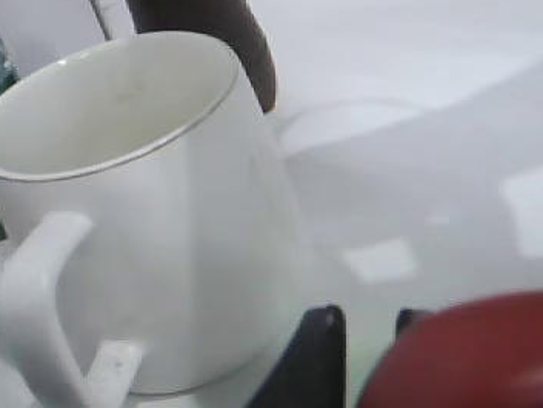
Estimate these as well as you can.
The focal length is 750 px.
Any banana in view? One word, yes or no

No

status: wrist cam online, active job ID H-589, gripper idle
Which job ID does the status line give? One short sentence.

The active job ID is H-589.

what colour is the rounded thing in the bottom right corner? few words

Dark red

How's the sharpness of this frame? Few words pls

Soft and a bit blurry

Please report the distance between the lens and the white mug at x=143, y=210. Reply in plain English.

Maybe 20.3 centimetres.

